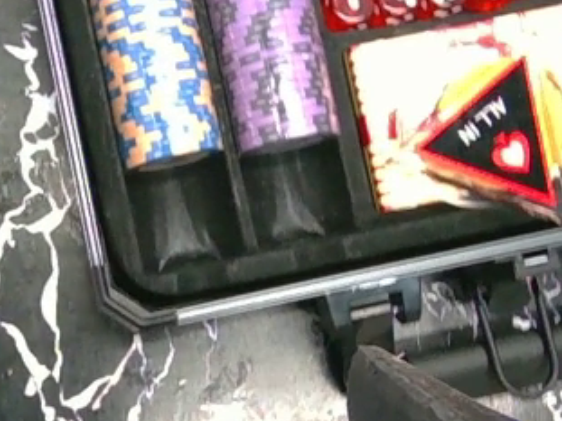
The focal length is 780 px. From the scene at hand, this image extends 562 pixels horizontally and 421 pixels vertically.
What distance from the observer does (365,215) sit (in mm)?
317

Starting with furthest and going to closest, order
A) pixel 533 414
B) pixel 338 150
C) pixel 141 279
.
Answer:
1. pixel 533 414
2. pixel 338 150
3. pixel 141 279

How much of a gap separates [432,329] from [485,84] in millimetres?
106

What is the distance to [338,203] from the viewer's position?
0.324m

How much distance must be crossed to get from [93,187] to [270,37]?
8.5cm

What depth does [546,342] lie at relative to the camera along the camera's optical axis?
0.329 metres

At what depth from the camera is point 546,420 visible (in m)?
0.353

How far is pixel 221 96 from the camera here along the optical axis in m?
0.306

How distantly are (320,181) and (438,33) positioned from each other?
72 millimetres

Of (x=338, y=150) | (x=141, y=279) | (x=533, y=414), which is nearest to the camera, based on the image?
(x=141, y=279)

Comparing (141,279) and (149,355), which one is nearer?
(141,279)

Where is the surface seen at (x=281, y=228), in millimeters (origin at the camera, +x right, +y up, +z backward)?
(-1, -8, -325)

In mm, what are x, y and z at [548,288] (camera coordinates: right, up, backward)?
(112, -34, -357)

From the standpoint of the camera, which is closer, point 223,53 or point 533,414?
point 223,53

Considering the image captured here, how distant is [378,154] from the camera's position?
0.315m

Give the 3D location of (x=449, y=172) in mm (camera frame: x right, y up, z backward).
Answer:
(58, 13, -297)

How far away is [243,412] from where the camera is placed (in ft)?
1.068

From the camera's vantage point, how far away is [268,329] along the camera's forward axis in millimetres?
331

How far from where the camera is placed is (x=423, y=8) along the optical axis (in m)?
0.334

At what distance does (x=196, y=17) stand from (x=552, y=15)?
140 mm

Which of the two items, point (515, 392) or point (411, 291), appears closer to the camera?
point (411, 291)

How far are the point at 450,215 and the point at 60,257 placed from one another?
0.154 m

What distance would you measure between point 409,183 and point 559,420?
0.129 m
